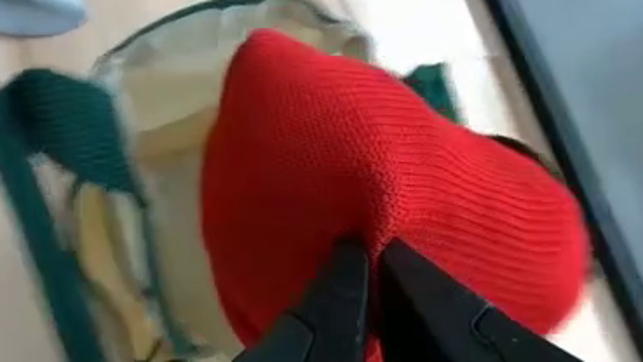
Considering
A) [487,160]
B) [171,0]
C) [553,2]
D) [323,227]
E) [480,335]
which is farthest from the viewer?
[553,2]

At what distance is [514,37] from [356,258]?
0.411 meters

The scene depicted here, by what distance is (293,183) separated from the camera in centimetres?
11.5

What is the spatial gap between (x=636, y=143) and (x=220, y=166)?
82.11 inches

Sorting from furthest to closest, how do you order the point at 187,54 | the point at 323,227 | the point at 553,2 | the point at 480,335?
the point at 553,2 > the point at 187,54 > the point at 323,227 > the point at 480,335

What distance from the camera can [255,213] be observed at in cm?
11.9

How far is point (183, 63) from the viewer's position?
181 millimetres

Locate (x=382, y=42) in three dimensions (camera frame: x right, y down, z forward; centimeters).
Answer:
(4.4, -10.0, 41.0)

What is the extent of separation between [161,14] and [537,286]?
284 millimetres

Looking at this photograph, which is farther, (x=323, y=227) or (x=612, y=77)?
(x=612, y=77)

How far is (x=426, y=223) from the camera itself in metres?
0.114

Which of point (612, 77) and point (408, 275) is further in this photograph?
point (612, 77)

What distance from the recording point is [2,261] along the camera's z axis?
26.5cm

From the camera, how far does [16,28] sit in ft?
0.981

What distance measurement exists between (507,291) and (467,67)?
34.1 centimetres

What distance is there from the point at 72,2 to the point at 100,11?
1.5cm

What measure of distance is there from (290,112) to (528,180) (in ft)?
0.206

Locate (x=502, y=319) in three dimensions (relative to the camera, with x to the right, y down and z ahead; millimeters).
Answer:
(23, 18, 72)

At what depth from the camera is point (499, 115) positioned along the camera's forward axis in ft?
1.430

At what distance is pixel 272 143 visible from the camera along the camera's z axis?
0.391 feet

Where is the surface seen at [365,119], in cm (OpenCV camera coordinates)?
(0.9, -1.3, 11.6)

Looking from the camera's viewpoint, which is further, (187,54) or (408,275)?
(187,54)

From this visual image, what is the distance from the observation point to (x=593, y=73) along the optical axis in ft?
6.294
